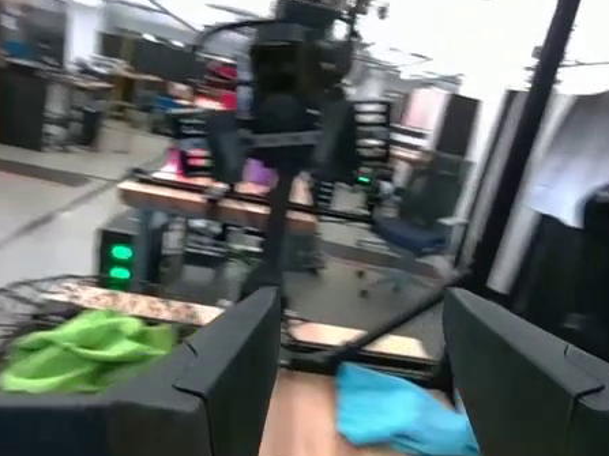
[request] Determine whether the spot at pixel (66, 164) is located at a distance greater than 2m from the camera.
A) Yes B) No
[reply] A
[request] Can you tell how far the spot at pixel (412, 195) is from the camera?
A) 3.2m B) 1.5m
[reply] A
[request] Which is nearer to the camera, would you say: the spot at pixel (53, 87) or the spot at pixel (594, 136)?
A) the spot at pixel (53, 87) B) the spot at pixel (594, 136)
[reply] B
